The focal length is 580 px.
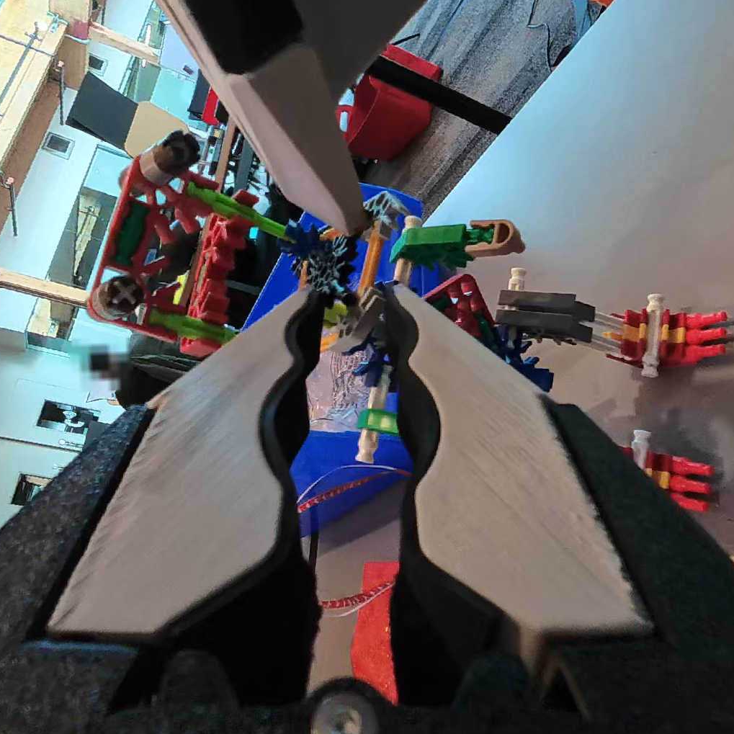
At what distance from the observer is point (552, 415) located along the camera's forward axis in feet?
0.31

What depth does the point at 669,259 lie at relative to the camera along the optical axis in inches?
9.88

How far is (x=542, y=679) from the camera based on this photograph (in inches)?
2.49

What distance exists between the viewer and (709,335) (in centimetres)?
21.7

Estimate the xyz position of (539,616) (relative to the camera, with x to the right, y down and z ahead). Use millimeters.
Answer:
(19, 27, 65)

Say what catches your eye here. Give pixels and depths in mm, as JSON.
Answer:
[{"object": "model", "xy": [145, 256], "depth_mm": 164}]

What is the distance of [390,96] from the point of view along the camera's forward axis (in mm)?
2389

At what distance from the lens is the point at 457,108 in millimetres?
1391

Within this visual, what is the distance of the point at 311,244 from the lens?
0.16 m

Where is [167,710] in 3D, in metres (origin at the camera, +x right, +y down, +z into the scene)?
(-0.018, 0.031, 0.054)

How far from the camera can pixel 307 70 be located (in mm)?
100
